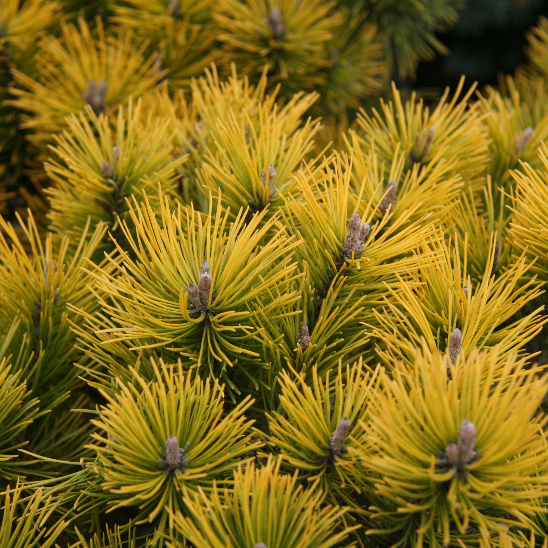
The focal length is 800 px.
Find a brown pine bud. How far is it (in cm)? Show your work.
Pixel: (355, 238)
Edge pixels: (341, 265), (359, 213)
Size in the image = sqrt((359 - 341)^2 + (265 - 213)^2) = 55 px
Physical size ≈ 2.2 cm
Depth = focal length * physical size / size in the image = 800 * 2.2 / 55 = 32.0 cm
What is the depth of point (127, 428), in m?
0.29
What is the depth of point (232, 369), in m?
0.34
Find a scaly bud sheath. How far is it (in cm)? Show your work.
Pixel: (462, 446)
Edge pixels: (456, 468), (470, 422)
Size in the image = sqrt((470 - 456)^2 + (468 - 422)^2) = 48 px
Physical size ≈ 1.6 cm
Depth = focal length * physical size / size in the image = 800 * 1.6 / 48 = 26.7 cm
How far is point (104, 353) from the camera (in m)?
0.34
